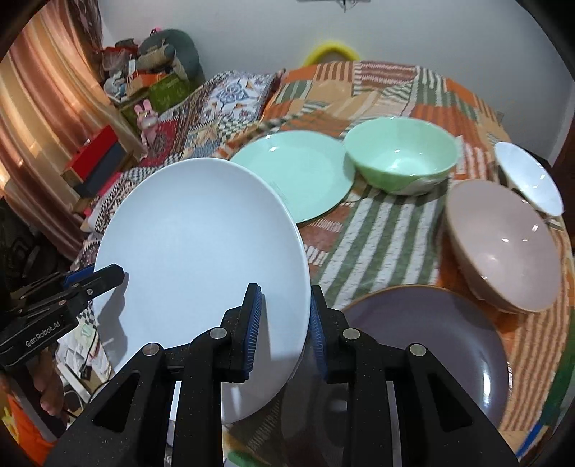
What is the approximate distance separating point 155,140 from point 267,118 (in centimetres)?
51.7

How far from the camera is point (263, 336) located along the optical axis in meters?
0.111

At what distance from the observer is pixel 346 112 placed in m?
0.392

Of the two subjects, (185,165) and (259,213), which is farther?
(185,165)

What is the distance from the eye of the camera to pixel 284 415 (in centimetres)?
11.6

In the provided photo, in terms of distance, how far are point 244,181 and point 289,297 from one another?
74mm

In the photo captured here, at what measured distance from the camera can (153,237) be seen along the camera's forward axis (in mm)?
158

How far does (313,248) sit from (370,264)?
59 millimetres

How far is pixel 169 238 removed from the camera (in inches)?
6.09

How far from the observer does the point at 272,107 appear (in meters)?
0.510

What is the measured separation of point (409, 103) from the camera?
0.385 meters

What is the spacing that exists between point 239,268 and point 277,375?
66mm

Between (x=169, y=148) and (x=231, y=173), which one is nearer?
(x=231, y=173)

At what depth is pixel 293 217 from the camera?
24.0 cm

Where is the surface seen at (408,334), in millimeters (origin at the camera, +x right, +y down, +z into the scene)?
(99, 74, 141)

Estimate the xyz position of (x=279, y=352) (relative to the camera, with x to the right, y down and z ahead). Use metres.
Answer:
(-0.001, 0.058, 0.102)

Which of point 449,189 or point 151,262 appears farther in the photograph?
point 449,189
